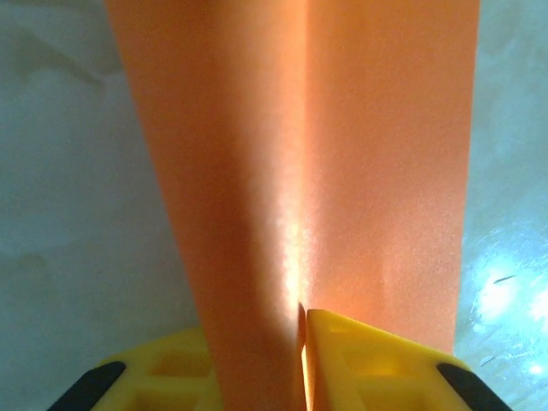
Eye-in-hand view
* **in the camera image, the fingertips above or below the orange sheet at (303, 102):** below
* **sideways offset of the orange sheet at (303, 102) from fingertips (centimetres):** right: 0.5
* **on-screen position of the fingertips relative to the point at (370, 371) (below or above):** above
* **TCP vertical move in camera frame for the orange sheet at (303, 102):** up
